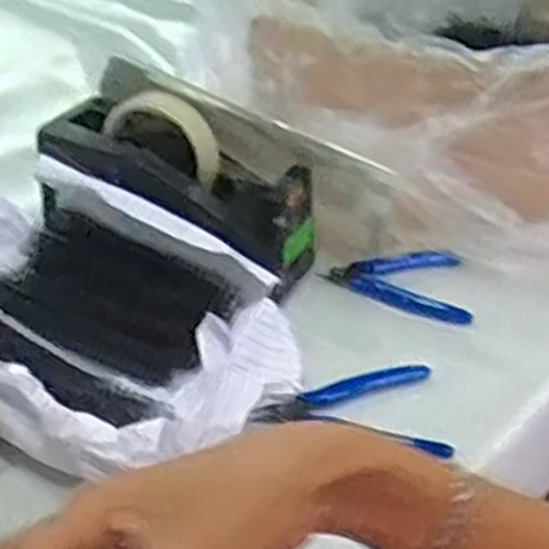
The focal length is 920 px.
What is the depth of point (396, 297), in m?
0.718
